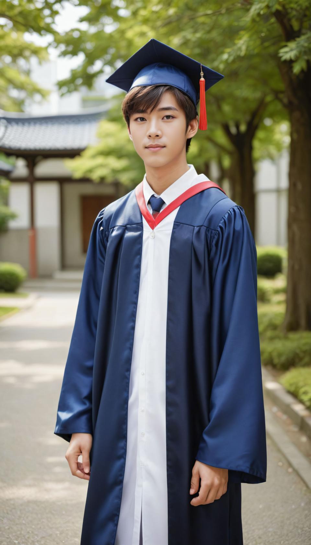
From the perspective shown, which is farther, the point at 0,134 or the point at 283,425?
the point at 0,134

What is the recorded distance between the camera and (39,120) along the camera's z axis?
66.4 ft

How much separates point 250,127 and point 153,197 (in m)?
9.86

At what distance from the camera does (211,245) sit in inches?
73.4

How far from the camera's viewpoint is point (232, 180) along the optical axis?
48.6ft

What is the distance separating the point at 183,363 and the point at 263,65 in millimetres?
6004

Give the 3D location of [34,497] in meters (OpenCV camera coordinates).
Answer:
(-0.80, 1.49, 3.51)

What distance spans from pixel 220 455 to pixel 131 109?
4.10 feet

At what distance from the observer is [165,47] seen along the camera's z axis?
1942 millimetres

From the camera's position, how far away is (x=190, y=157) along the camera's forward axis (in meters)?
14.3

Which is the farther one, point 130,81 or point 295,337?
point 295,337

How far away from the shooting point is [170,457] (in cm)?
184

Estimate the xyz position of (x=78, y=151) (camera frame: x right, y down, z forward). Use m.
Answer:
(-2.59, -4.05, 17.80)

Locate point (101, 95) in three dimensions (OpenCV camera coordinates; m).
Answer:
(-2.79, -9.11, 27.28)

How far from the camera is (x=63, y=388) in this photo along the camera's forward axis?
2029mm

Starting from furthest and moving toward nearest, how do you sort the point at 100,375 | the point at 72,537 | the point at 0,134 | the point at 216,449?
the point at 0,134 → the point at 72,537 → the point at 100,375 → the point at 216,449

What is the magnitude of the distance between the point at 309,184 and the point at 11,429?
479 centimetres

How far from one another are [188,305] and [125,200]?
1.76 ft

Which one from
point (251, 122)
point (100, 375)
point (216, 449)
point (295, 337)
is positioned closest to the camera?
point (216, 449)

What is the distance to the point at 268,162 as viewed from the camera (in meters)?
22.6

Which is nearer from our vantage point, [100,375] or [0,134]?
[100,375]

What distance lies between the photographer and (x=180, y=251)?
1.87 metres

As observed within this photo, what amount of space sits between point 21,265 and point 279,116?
1207 centimetres
